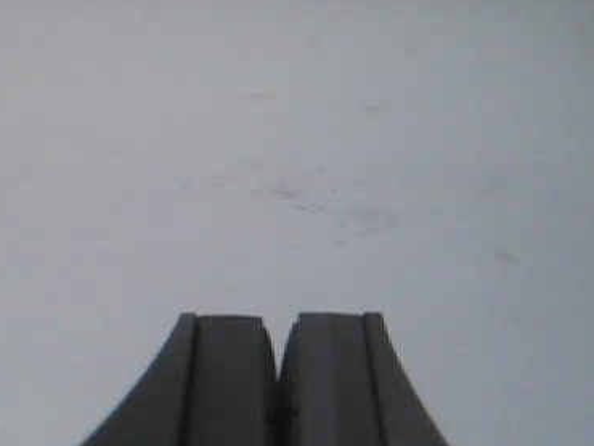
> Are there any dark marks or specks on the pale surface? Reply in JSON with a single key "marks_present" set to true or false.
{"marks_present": true}
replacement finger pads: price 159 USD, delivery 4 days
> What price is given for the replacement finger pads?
159 USD
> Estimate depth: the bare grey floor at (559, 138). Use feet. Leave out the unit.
6.4
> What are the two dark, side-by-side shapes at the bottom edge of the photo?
The gripper's fingers
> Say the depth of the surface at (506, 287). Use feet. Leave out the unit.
4.9
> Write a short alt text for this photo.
Gripper over a bare, speckled pale surface
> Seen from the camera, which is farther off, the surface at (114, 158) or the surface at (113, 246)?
surface at (114, 158)
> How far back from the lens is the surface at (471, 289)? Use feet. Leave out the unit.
4.9
